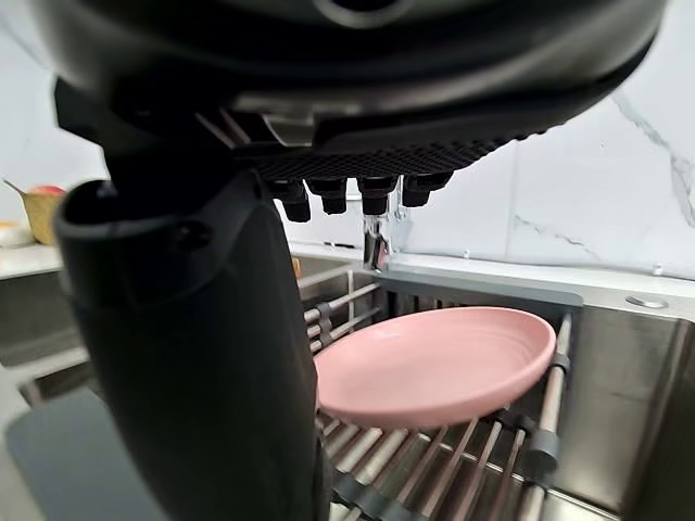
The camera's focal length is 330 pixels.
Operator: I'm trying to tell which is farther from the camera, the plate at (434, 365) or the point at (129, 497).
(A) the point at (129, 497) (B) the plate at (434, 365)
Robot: B
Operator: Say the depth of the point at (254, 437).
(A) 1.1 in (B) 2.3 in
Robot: B
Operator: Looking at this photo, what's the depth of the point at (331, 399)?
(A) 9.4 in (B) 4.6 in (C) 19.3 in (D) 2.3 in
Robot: A
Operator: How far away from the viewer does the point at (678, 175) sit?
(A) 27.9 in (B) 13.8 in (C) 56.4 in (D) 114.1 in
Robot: B
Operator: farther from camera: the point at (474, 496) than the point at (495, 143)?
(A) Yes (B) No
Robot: A
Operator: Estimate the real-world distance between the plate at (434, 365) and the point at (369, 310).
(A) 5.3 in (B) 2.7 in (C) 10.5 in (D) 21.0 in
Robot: A
